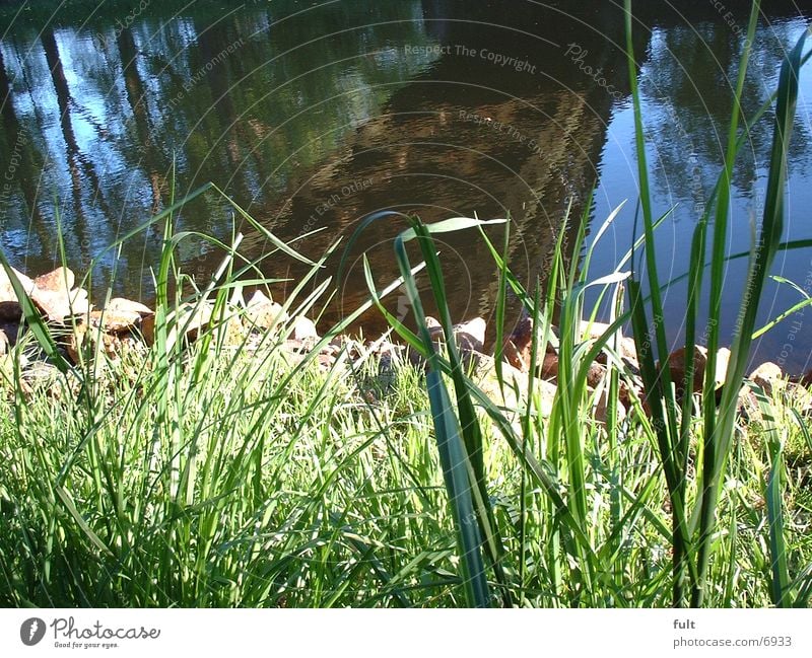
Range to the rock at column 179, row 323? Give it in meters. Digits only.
4.15
